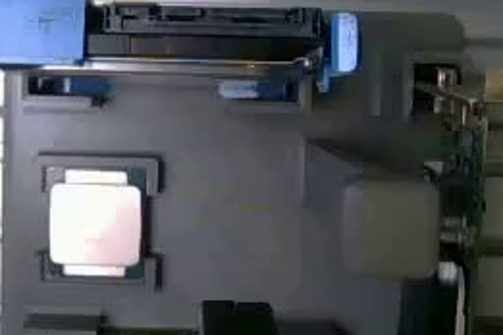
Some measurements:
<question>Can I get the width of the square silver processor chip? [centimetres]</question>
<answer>About 4.3 centimetres</answer>
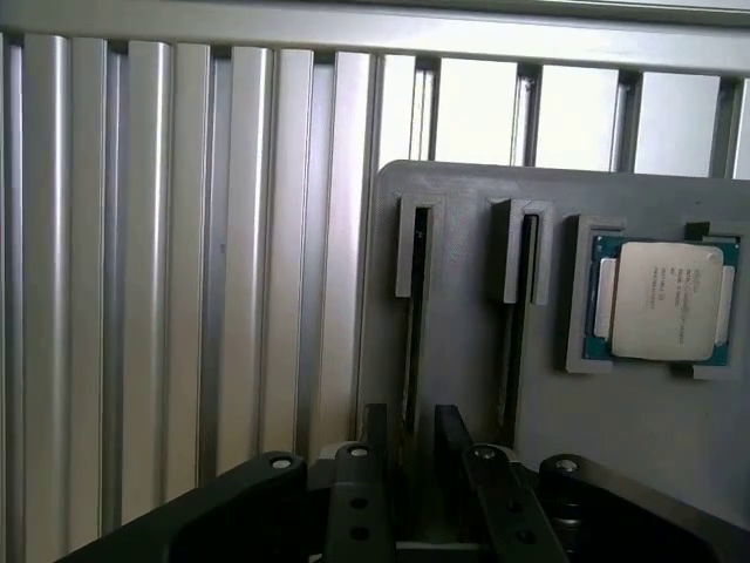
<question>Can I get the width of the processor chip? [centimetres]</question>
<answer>About 3.8 centimetres</answer>
